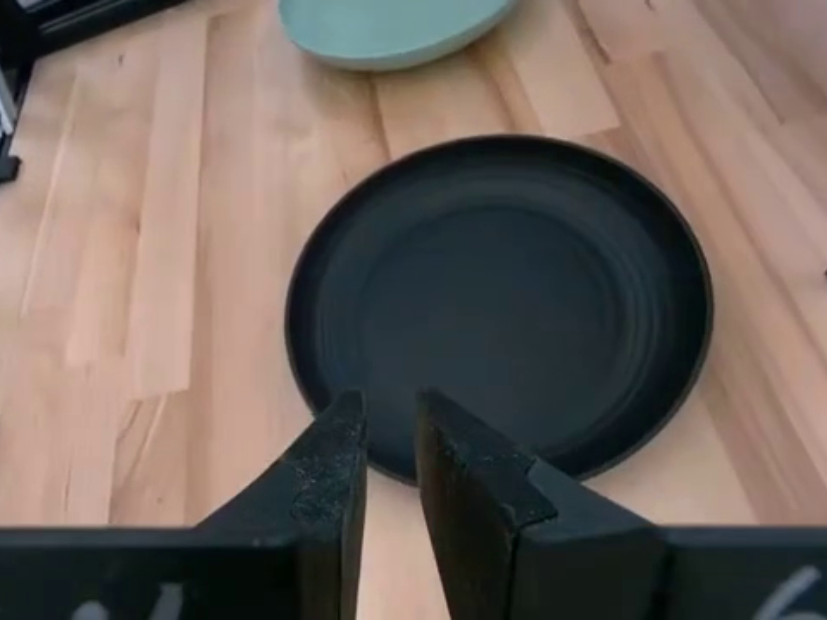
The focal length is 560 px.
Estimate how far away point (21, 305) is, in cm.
39.7
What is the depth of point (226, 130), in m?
0.42
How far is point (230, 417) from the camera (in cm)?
30.5
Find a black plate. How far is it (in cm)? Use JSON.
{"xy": [502, 295], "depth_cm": 28.5}
